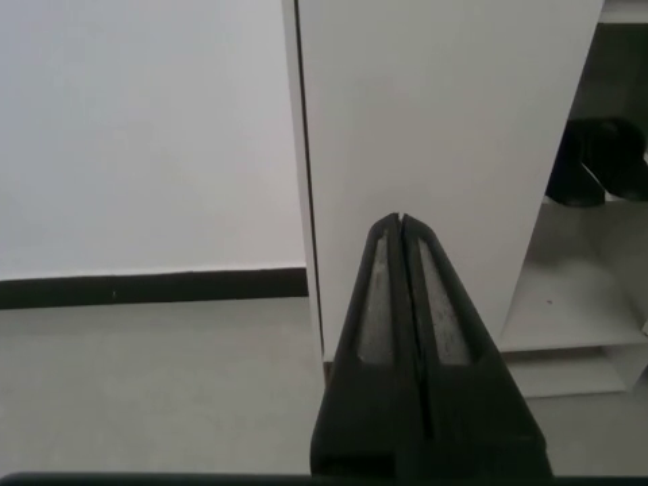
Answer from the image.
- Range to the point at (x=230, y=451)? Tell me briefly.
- Looking through the camera, the point at (x=230, y=451) is about 71.8 cm away.
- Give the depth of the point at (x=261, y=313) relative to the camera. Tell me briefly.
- Looking through the camera, the point at (x=261, y=313) is about 91.9 cm away.
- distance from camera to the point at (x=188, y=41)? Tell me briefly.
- From where the picture was taken, the point at (x=188, y=41) is about 65.4 cm away.
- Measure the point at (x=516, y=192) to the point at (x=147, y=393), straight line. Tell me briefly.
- Measured in 3D, the distance from the point at (x=516, y=192) to the point at (x=147, y=393) is 70.4 cm.
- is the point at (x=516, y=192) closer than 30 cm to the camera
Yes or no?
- No.
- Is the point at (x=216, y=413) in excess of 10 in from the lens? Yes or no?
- Yes.
